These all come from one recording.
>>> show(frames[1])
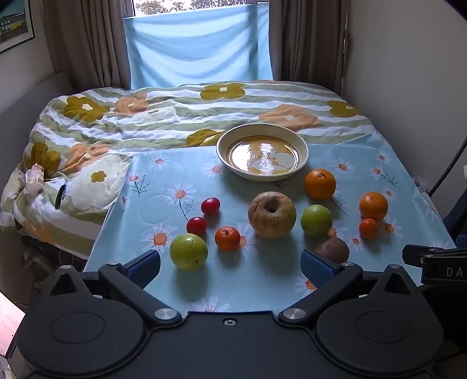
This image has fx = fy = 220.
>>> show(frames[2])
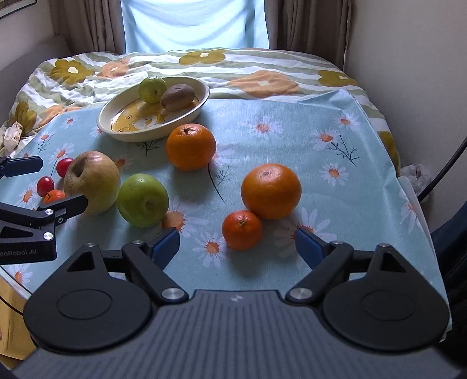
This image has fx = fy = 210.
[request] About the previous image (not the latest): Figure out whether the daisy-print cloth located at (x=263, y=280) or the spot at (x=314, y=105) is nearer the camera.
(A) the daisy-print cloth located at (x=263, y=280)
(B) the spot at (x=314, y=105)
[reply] A
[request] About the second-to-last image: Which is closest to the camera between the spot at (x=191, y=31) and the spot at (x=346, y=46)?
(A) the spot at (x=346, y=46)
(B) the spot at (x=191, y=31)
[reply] A
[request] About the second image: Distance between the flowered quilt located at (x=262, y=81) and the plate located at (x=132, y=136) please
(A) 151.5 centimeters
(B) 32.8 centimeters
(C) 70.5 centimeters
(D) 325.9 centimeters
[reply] C
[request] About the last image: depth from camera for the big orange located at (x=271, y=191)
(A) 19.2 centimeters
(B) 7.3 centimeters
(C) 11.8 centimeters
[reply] A
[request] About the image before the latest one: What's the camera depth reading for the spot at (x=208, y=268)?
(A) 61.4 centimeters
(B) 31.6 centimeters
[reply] B
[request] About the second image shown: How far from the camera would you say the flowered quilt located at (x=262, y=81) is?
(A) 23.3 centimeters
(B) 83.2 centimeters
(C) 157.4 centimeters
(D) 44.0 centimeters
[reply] B
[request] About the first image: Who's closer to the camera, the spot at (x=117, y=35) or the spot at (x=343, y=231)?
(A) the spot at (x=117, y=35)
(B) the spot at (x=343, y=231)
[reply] B
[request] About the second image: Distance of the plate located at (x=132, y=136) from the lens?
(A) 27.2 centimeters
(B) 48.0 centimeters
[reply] A
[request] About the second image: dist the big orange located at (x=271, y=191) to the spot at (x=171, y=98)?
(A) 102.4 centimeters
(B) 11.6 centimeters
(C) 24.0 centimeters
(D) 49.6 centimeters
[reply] C
